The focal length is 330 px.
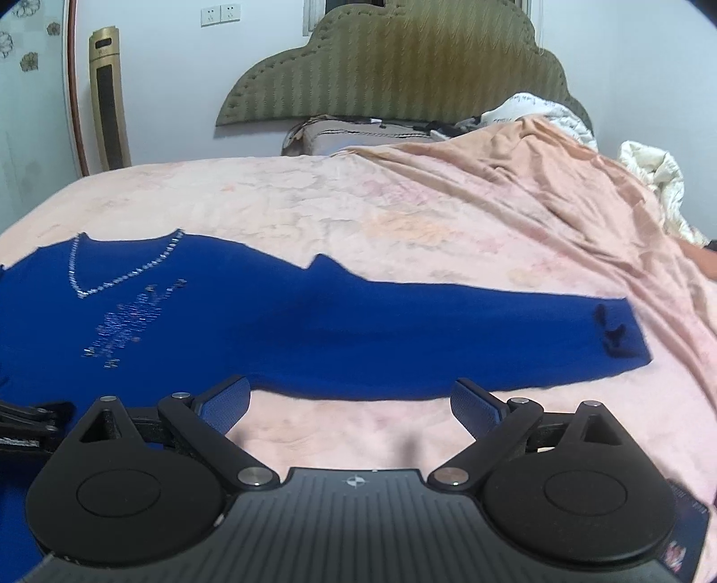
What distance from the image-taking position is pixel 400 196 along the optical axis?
468 mm

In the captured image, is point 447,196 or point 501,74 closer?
point 447,196

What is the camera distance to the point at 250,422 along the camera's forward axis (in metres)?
0.194

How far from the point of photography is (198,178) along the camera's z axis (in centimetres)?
52.7

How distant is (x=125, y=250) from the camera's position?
324 millimetres

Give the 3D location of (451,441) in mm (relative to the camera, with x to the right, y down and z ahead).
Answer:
(60, 88, 188)

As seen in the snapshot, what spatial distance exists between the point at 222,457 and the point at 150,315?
22.9 cm

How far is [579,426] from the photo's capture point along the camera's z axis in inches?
2.77

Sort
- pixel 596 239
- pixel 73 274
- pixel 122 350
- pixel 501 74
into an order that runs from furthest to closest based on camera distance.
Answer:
pixel 501 74 → pixel 596 239 → pixel 73 274 → pixel 122 350

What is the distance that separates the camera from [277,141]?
1325mm

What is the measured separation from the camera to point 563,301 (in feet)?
0.892

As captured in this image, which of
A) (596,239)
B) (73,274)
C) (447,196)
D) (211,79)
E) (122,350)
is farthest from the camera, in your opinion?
(211,79)

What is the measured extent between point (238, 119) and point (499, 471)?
149.3cm

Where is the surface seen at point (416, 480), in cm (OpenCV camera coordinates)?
(1.2, 3.4, 5.6)

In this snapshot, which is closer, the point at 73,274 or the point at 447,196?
the point at 73,274

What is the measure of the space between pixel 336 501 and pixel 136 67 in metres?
1.662

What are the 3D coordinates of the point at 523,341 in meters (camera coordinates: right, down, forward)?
(0.134, 0.033, 0.239)

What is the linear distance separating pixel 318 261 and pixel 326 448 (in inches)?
6.80

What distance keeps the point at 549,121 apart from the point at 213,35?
1304mm

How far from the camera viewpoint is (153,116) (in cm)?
110.2

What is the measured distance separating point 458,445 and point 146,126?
162.3cm

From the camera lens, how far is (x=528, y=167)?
554 mm

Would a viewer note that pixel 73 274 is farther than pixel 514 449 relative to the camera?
Yes
